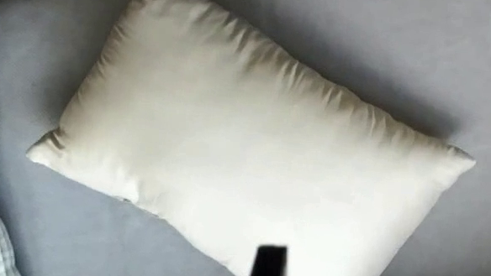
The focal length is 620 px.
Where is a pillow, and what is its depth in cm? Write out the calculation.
Position in the image: (254, 122)
Edges: (98, 59), (396, 252)
Size in the image = √((396 − 98)² + (252 − 59)²) = 355 px
True size ≈ 38.0 cm
Distance = focal length × true size ÷ size in the image = 620 × 38.0 ÷ 355 = 66.4 cm
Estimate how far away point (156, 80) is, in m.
0.63
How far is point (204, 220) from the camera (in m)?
0.65
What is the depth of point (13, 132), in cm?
77.1
